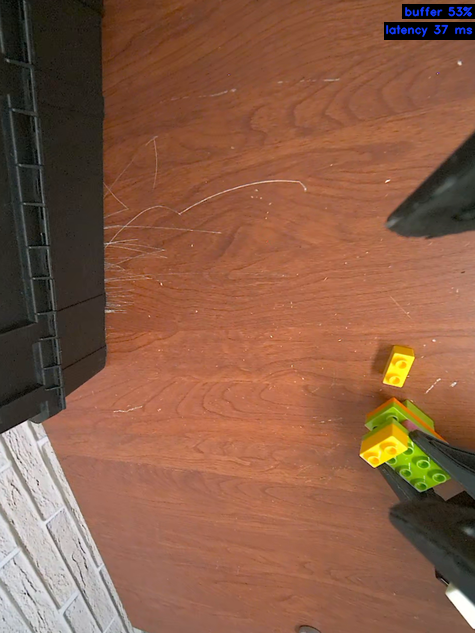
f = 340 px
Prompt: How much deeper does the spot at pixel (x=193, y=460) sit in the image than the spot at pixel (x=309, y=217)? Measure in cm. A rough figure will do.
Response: 13 cm.

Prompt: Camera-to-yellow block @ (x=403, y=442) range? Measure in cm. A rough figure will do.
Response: 28 cm.

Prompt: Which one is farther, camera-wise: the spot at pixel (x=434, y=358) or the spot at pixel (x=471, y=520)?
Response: The spot at pixel (x=434, y=358).

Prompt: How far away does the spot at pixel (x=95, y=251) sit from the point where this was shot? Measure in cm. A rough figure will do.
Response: 36 cm.

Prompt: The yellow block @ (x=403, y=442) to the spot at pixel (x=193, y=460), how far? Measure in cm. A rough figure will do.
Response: 27 cm.

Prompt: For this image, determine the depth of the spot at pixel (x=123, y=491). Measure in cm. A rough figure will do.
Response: 52 cm.

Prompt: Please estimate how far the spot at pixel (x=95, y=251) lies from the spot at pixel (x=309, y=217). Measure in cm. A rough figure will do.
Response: 20 cm.

